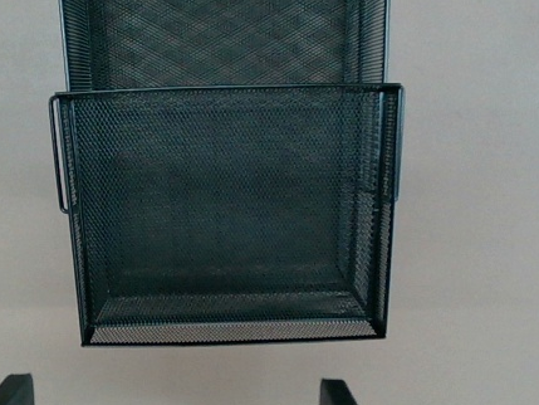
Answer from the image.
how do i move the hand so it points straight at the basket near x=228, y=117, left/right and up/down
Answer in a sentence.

In its own frame, the gripper should go toward the basket near x=228, y=117 by 0.029 metres right and 0.115 metres up.

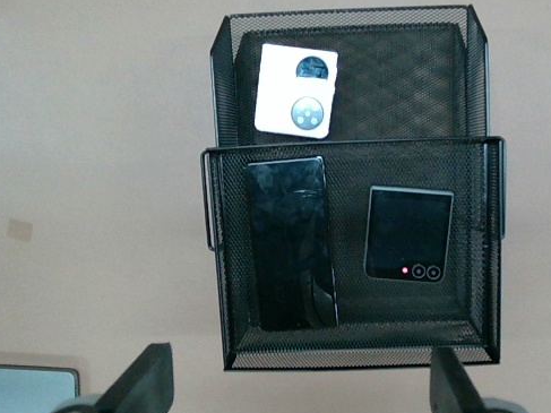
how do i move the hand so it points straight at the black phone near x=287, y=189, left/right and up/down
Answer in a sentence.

In its own frame, the gripper should go toward the black phone near x=287, y=189 by 0.030 metres left and 0.038 metres up.

